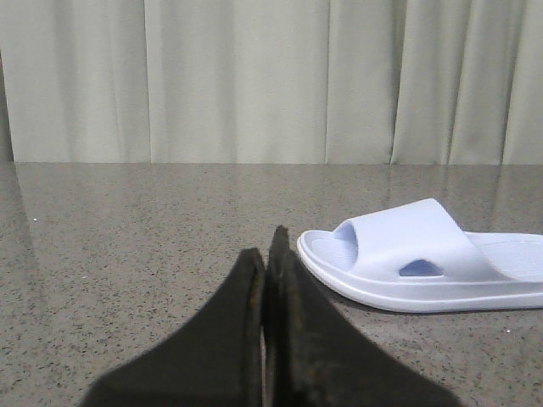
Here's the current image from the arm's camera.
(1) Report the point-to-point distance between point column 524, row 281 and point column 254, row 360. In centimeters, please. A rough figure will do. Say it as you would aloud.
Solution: thirty centimetres
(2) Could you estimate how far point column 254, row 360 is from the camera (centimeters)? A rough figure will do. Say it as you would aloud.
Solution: seven centimetres
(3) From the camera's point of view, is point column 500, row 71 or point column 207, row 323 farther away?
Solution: point column 500, row 71
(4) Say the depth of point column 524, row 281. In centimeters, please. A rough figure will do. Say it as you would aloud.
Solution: thirty centimetres
